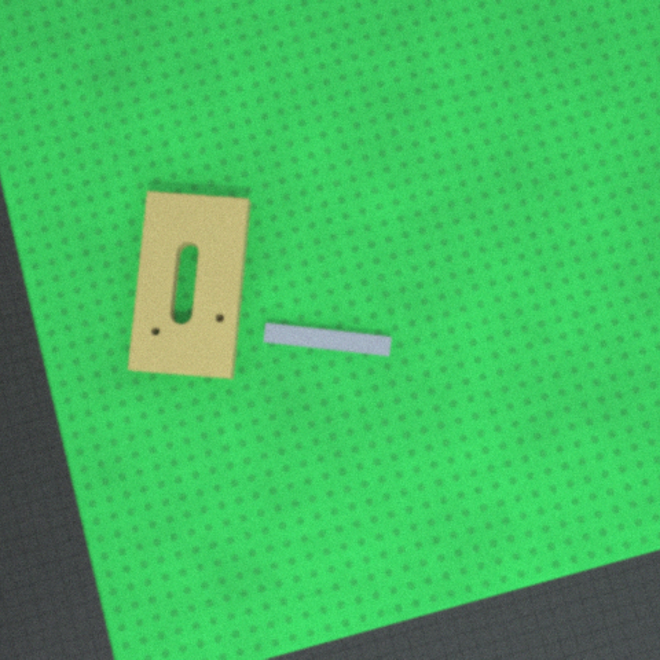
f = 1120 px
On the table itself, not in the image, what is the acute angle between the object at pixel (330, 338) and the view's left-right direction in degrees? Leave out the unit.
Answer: 7
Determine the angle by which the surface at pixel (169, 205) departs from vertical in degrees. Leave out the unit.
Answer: 90
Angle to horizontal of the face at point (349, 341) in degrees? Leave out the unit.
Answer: 0
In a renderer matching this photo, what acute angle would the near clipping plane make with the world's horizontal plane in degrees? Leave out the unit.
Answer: 8
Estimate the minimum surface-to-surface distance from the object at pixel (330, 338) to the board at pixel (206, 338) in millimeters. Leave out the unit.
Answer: 18
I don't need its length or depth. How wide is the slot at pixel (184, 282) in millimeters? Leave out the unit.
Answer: 15
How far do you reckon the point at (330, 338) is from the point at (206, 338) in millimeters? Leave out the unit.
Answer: 79
